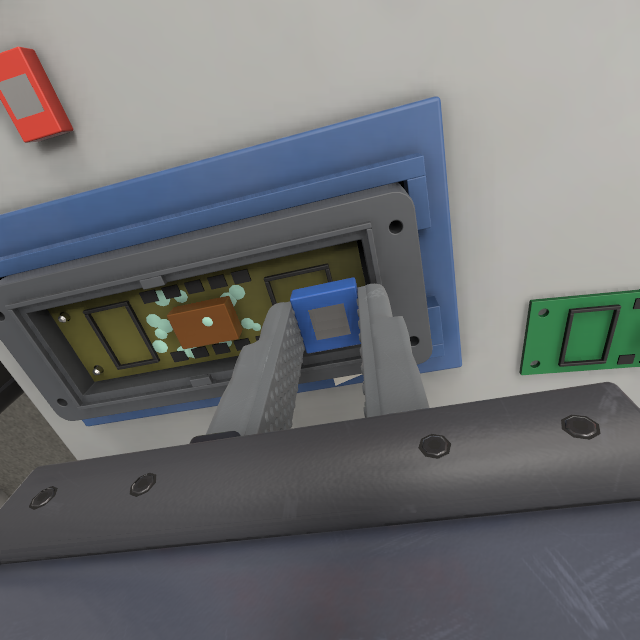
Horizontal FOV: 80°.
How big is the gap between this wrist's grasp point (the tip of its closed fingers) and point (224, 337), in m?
0.060

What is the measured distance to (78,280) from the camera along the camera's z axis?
0.174 metres

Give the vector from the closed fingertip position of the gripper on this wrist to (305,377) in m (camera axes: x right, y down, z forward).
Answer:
(-0.012, 0.031, 0.038)

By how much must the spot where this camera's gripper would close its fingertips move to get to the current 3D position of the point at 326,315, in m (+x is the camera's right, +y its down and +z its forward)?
(-0.002, 0.000, -0.007)

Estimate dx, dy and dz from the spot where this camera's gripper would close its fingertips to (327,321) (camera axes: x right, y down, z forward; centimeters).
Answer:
(-0.1, 0.3, -0.5)

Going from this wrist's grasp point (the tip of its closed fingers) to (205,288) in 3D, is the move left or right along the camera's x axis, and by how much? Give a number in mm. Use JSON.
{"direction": "left", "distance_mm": 59}

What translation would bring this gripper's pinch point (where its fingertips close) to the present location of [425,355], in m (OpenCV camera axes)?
(0.047, 0.019, 0.028)

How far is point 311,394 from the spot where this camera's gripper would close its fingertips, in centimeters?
10.3

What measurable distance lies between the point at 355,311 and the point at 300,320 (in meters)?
0.022

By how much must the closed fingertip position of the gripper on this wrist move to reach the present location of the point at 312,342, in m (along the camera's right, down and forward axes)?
(-0.007, 0.011, 0.000)

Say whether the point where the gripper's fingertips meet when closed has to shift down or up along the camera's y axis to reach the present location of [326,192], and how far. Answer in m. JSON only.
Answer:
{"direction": "up", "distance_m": 0.053}

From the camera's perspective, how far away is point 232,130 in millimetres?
173

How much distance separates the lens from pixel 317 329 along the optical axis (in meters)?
0.153

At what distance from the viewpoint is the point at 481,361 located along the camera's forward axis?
22.7 cm

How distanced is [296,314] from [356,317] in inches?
0.93

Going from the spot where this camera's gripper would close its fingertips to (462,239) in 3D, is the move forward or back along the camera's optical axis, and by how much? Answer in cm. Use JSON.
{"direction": "forward", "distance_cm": 3.6}

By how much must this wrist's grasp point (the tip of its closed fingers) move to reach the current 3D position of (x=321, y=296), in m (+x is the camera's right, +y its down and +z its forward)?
(-0.004, -0.007, -0.010)

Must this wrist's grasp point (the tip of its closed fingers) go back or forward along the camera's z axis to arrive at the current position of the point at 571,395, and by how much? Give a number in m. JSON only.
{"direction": "back", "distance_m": 0.095}

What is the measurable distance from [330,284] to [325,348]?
1.05 inches

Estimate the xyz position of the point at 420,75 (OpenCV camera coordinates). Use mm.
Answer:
(42, -102, 159)
